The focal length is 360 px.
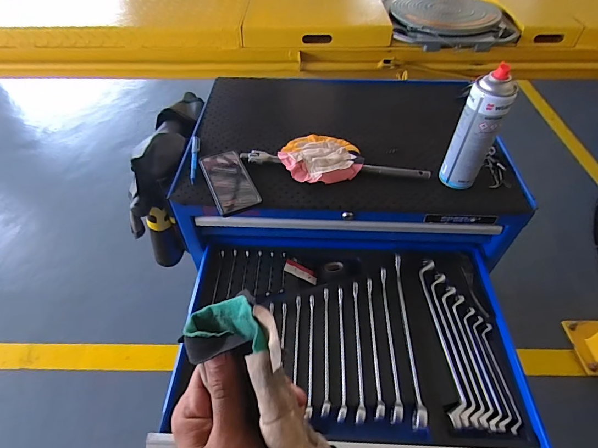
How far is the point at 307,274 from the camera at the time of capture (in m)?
0.733

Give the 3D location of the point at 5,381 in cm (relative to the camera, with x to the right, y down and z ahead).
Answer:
(-107.9, 58.2, 131.3)

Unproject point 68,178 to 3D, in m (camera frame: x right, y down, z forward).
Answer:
(-1.375, -0.271, 2.132)

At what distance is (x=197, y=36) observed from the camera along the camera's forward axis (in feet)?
3.309

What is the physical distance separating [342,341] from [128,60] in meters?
0.999

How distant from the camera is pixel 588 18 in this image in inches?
44.96

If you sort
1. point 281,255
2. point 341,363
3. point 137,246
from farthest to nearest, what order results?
point 137,246, point 281,255, point 341,363

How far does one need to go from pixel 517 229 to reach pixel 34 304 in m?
1.830

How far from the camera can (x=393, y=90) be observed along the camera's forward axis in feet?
2.367

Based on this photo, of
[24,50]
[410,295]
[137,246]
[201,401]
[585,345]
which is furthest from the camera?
[137,246]

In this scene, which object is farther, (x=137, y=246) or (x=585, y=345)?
(x=137, y=246)

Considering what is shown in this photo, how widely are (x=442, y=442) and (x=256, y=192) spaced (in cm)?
49.6

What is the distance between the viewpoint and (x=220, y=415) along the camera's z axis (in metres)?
0.227

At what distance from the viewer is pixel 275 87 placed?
827 mm

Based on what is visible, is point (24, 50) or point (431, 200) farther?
point (24, 50)

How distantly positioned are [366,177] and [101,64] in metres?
0.919

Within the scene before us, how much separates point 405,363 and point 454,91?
499 millimetres

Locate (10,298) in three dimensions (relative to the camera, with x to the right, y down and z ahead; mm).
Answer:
(-1268, 330, 1568)

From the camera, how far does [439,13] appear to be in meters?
1.003

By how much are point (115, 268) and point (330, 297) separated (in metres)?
1.290

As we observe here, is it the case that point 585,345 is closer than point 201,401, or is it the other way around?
point 201,401

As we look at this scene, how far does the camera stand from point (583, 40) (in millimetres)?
1108

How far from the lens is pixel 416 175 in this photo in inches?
26.12
